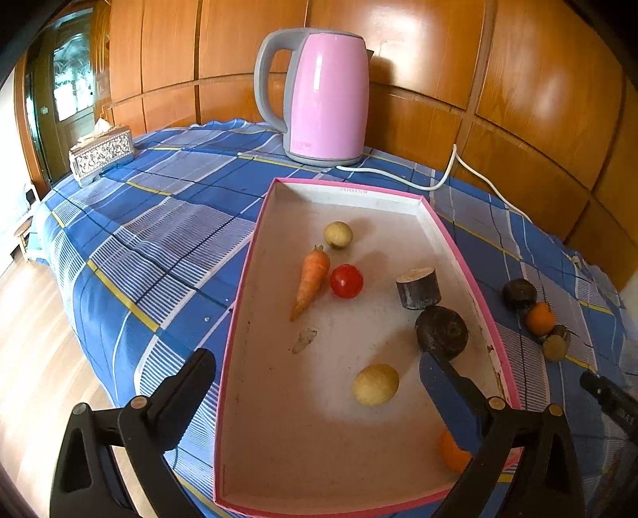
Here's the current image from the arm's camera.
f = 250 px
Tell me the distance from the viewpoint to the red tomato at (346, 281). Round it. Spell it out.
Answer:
eighteen centimetres
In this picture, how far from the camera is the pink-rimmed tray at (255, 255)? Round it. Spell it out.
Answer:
nineteen centimetres
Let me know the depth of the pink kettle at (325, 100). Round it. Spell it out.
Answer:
thirty centimetres
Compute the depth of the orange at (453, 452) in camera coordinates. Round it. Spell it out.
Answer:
ten centimetres
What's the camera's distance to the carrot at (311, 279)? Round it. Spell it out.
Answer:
eighteen centimetres
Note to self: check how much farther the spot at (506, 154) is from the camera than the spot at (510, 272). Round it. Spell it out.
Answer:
ten centimetres
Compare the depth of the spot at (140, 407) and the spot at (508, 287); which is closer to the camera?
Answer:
the spot at (140, 407)
